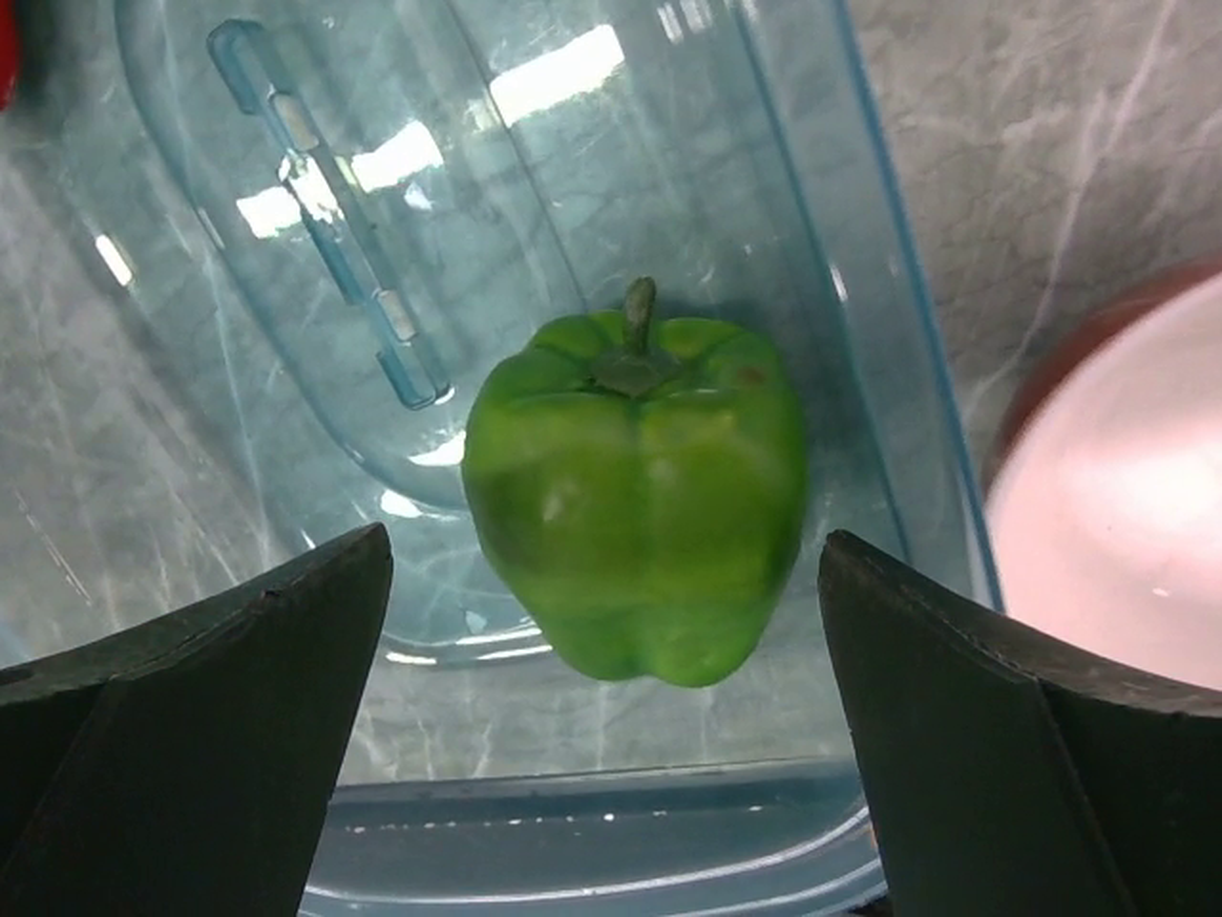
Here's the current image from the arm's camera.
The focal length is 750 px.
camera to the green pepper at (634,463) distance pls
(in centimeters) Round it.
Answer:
14
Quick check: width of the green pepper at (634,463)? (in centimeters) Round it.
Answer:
7
